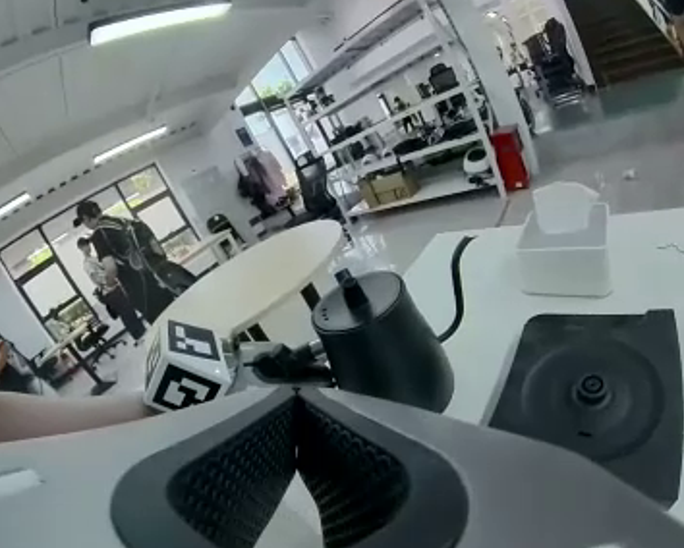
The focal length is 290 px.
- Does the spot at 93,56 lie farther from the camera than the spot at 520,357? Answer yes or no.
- Yes.
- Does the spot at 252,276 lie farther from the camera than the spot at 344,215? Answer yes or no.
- No.
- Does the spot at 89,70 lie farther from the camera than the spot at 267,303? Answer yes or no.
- Yes.
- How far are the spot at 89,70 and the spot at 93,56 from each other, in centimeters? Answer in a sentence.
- A straight line from the spot at 89,70 to the spot at 93,56 would be 20.3 cm long.
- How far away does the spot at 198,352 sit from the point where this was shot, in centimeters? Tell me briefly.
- The spot at 198,352 is at a depth of 24.8 cm.
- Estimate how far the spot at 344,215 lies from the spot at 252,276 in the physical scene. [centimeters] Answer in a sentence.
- The spot at 252,276 and the spot at 344,215 are 278.2 cm apart.
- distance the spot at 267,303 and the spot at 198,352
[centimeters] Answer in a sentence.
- The actual distance between the spot at 267,303 and the spot at 198,352 is close to 61.7 cm.
